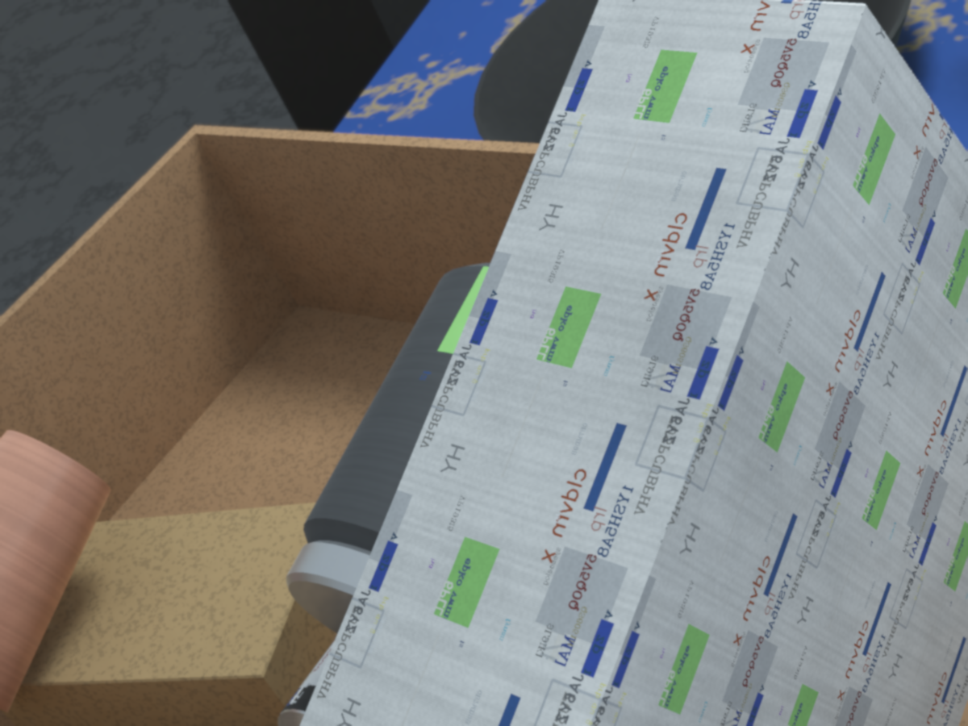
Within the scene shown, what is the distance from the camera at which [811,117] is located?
0.982ft

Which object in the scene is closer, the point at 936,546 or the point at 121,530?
the point at 936,546

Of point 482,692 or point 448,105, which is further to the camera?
point 448,105

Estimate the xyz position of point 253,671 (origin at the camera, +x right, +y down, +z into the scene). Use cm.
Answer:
(-9.0, 12.0, 62.0)

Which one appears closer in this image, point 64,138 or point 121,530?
point 121,530

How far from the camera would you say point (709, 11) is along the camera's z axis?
0.323 meters

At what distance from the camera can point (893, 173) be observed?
0.323m

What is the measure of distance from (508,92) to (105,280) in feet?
0.850

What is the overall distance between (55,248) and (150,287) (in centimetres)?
243.5

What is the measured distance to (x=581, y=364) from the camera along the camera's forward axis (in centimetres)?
30.8

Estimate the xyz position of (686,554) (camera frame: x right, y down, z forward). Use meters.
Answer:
(0.037, 0.035, 0.291)

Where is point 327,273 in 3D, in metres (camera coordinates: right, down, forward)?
(-0.081, -0.046, 0.826)

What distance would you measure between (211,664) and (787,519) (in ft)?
1.207

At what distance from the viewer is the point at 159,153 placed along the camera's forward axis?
3259 mm

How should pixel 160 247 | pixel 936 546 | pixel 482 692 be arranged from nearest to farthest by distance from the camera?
pixel 482 692 < pixel 936 546 < pixel 160 247

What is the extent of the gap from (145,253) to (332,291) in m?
0.102

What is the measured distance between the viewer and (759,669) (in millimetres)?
321

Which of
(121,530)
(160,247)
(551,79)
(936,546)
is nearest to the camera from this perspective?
(936,546)

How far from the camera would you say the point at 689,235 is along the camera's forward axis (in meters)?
0.305

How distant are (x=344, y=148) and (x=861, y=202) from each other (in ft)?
1.468

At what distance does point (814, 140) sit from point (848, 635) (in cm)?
11.5

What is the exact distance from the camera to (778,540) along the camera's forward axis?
317mm

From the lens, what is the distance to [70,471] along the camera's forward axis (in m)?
0.654
